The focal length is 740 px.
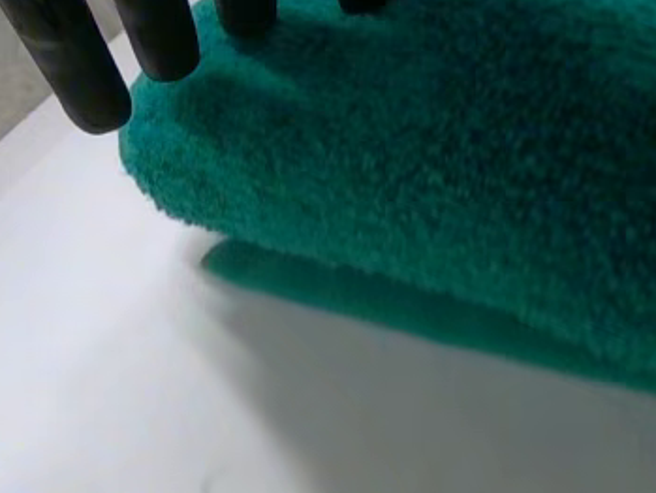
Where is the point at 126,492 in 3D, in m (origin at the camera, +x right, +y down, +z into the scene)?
(-0.051, 0.062, 0.187)

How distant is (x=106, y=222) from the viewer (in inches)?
12.26

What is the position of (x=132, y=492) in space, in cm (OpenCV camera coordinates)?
(-4.9, 6.2, 18.6)

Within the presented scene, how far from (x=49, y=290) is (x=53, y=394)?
2.69 inches

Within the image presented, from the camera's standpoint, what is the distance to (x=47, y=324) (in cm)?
27.4

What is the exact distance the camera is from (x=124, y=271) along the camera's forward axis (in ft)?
0.878

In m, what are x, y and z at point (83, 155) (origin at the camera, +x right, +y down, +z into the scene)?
(-0.129, -0.048, 0.406)

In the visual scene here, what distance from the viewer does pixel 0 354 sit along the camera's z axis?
10.97 inches

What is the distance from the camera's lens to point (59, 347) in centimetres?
25.7

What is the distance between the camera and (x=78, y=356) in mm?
244

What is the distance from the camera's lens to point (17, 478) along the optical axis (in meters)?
0.215

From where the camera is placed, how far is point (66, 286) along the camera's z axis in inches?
11.35

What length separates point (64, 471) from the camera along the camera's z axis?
205 mm
